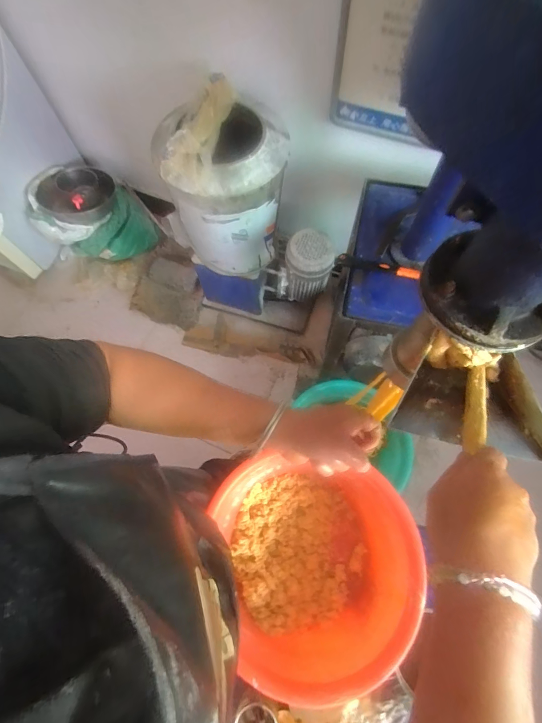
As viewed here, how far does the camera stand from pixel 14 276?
1.819 m

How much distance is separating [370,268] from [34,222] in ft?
5.016

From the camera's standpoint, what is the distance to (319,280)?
4.191ft

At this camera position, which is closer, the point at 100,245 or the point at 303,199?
the point at 303,199

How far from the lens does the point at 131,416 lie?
0.340m

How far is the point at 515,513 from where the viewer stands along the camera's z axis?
24.6 cm

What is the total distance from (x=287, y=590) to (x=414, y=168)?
115.2 cm

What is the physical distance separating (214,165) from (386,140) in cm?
49.1

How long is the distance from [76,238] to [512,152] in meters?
1.737

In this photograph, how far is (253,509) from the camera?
793mm

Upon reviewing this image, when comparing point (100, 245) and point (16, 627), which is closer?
point (16, 627)

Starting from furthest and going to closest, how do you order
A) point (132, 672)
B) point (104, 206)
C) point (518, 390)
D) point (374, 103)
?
point (104, 206) → point (374, 103) → point (518, 390) → point (132, 672)

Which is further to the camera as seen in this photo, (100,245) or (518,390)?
(100,245)

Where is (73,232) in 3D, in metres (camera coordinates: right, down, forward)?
(-0.895, -0.583, 1.538)

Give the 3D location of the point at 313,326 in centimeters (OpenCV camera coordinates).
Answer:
(18.3, -14.8, 146.3)

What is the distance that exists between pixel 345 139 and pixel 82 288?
1.506m

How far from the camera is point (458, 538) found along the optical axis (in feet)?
0.799

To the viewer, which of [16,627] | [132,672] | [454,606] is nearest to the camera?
[16,627]

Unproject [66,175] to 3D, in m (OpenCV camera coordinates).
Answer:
(-0.921, -0.839, 1.530)

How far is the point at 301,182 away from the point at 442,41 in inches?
43.22

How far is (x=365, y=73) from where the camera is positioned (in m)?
0.839

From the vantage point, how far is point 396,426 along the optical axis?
0.355 meters

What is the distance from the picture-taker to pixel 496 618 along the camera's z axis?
202 mm
